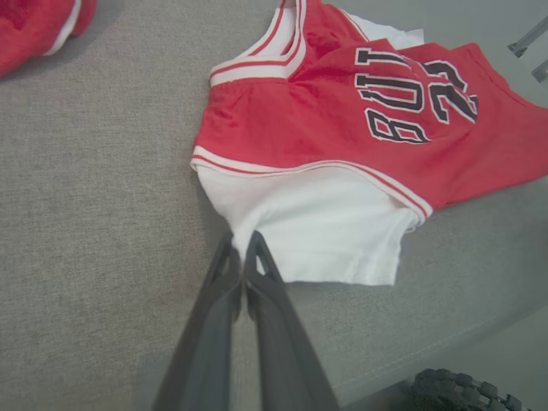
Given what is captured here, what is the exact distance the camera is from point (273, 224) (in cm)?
13.5

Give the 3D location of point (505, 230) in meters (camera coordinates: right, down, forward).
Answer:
(0.238, 0.026, 0.300)

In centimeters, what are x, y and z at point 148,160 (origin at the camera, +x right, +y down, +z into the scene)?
(-8.1, -2.9, 17.6)

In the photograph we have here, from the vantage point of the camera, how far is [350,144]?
228 mm

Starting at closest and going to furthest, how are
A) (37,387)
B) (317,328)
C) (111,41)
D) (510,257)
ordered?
(37,387) → (317,328) → (111,41) → (510,257)

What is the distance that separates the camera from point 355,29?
0.313 metres

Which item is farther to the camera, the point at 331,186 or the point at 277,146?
the point at 277,146

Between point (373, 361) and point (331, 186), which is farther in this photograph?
point (373, 361)

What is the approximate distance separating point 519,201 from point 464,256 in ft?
0.453

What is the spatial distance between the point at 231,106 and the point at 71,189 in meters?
0.117

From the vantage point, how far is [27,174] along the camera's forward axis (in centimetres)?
14.7

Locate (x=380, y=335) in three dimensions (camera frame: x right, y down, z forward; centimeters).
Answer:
(7.5, 9.2, 19.9)

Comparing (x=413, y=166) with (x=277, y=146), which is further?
(x=413, y=166)

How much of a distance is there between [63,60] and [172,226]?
146 mm

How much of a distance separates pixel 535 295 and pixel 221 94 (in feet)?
1.111

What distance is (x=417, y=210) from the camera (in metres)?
0.180

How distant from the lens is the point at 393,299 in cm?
21.3

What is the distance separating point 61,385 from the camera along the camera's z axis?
0.120 metres

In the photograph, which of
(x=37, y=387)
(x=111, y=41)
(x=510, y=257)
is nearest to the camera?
(x=37, y=387)

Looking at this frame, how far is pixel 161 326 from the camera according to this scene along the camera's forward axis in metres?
0.147

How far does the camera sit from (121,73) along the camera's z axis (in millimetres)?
197

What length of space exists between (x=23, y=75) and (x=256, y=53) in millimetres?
173

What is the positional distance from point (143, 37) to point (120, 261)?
185 mm
